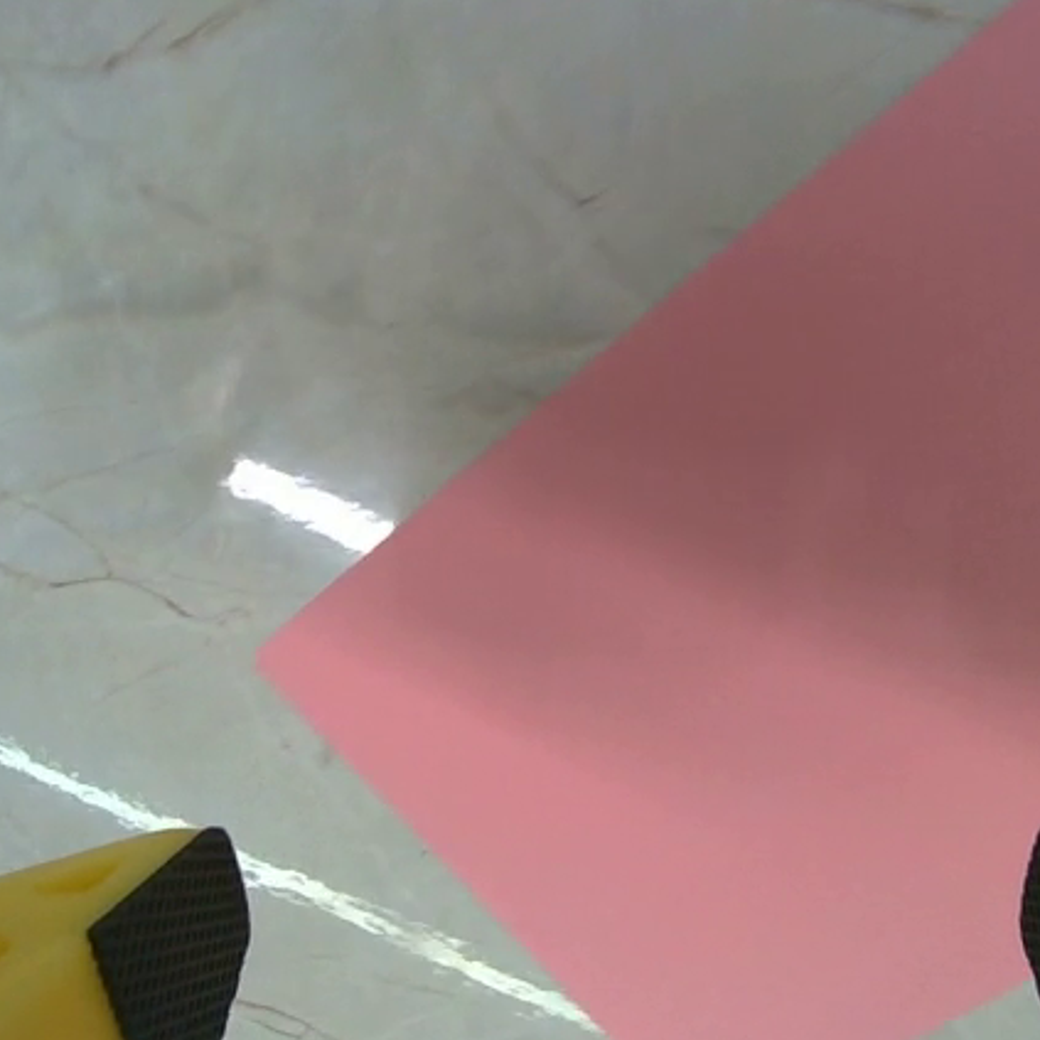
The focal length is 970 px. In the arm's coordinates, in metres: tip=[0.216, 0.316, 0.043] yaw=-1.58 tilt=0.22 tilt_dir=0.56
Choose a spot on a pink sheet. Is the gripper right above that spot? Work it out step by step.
Pink sheet: at (982, 515)
Spot straight below the gripper: (662, 719)
Offset right in the picture ≈ 0.037 m
Offset up in the picture ≈ 0.028 m
Picture right, in the arm's axes = (cos(yaw), sin(yaw)) = (cos(-1.58), sin(-1.58)) = (-0.009, -1.000)
Picture up, in the arm's axes = (-sin(yaw), cos(yaw)) = (1.000, -0.009)
Move = offset right · picture right + offset up · picture up = 0.037 · (-0.009, -1.000) + 0.028 · (1.000, -0.009) = (0.028, -0.037) m
New position = tip + move = (0.216, 0.316) + (0.028, -0.037) = (0.244, 0.279) m
Distance to move = √(0.028² + (-0.037)²) = 0.046 m
Lined up (within 0.02 m)? 0.046 ≥ 0.02, so no
